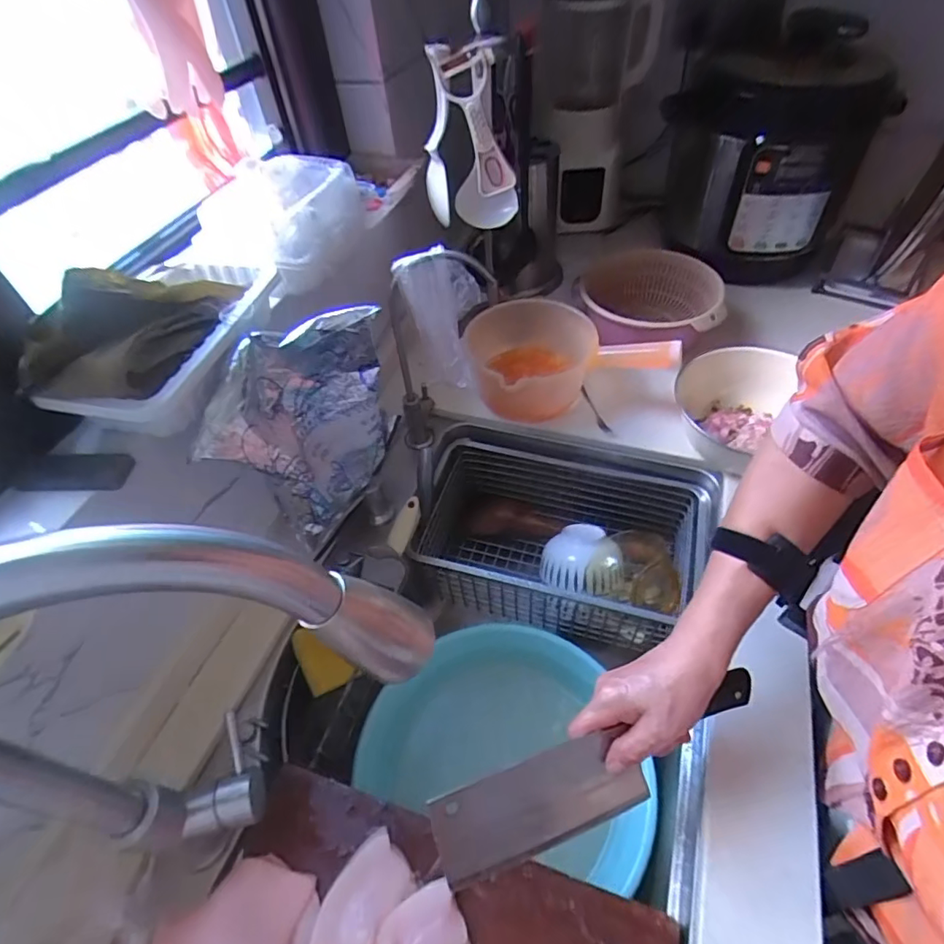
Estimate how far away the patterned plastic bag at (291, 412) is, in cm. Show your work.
Opposite edges: (314, 317), (314, 548)
True size ≈ 23.9 cm
Apparent size = 548 - 317 = 231 px
Focal length ≈ 530 px
Distance from the camera = focal length × true size / apparent size = 530 × 23.9 / 231 = 54.8 cm
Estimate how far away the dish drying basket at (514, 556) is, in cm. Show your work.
Opposite edges: (422, 523), (693, 586)
True size ≈ 39.7 cm
Apparent size = √((693 - 422)² + (586 - 523)²) = 278 px
Distance from the camera = focal length × true size / apparent size = 530 × 39.7 / 278 = 75.7 cm
